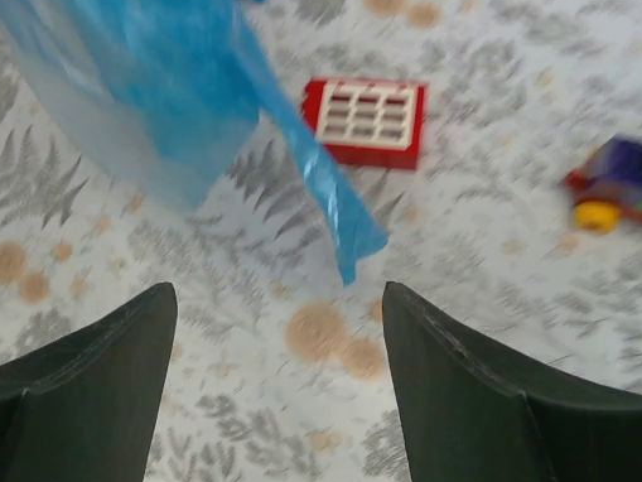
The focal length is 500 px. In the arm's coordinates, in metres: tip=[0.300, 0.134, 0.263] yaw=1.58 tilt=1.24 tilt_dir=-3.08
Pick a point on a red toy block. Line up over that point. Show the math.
Red toy block: at (365, 120)
Where the gripper would land: (332, 369)
Offset right in the picture ≈ 0.036 m
Offset up in the picture ≈ 0.187 m
Picture right, in the arm's axes = (cos(yaw), sin(yaw)) = (cos(1.58), sin(1.58)) = (-0.009, 1.000)
Picture up, in the arm's axes = (-sin(yaw), cos(yaw)) = (-1.000, -0.009)
Move = offset right × picture right + offset up × picture up = 0.036 × (-0.009, 1.000) + 0.187 × (-1.000, -0.009) = (-0.187, 0.034) m
New position = tip + move = (0.300, 0.134) + (-0.187, 0.034) = (0.113, 0.168) m
Length of the move = √((-0.187)² + 0.034²) = 0.190 m
Lined up already (within 0.02 m)? 0.190 ≥ 0.02, so no
